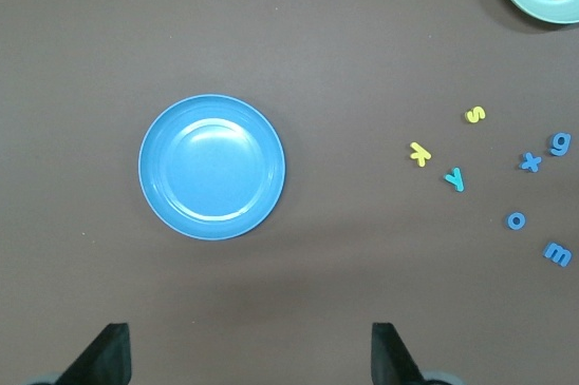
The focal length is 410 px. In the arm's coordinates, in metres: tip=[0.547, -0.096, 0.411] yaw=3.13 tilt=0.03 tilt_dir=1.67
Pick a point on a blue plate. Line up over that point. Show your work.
Blue plate: pixel (212, 154)
Going straight down, the gripper lands at: (269, 189)
Error right in the picture ≈ -0.079 m
Error up in the picture ≈ 0.049 m
Picture right, in the arm's axes = (cos(yaw), sin(yaw)) = (cos(3.13), sin(3.13)) = (-1.000, 0.012)
Picture up, in the arm's axes = (-sin(yaw), cos(yaw)) = (-0.012, -1.000)
Move = error right × picture right + error up × picture up = -0.079 × (-1.000, 0.012) + 0.049 × (-0.012, -1.000) = (0.078, -0.050) m
Target = tip + move = (0.547, -0.096) + (0.078, -0.050) = (0.625, -0.146) m
Length of the move = √(0.078² + (-0.050)²) = 0.093 m
Lined up to begin with (within 0.02 m)? 0.093 ≥ 0.02, so no
